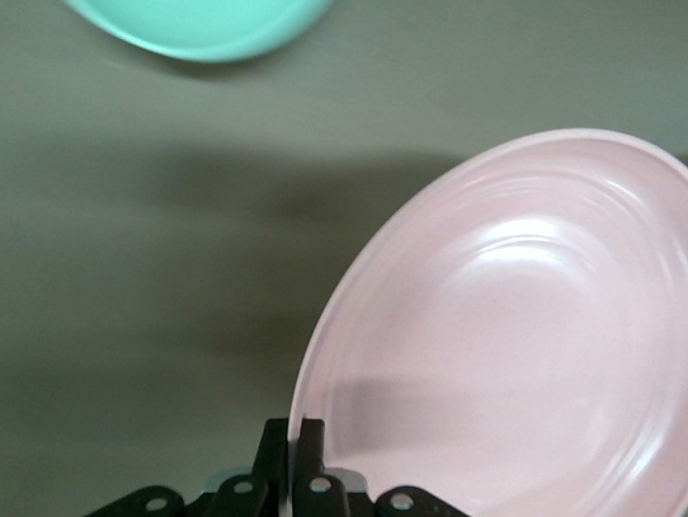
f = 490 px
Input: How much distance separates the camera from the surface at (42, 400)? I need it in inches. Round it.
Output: 12
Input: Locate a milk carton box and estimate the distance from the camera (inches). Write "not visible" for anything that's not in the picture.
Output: not visible
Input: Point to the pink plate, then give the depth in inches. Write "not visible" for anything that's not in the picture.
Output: (547, 358), 8 inches
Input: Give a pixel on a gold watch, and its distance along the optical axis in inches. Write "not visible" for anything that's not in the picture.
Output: not visible
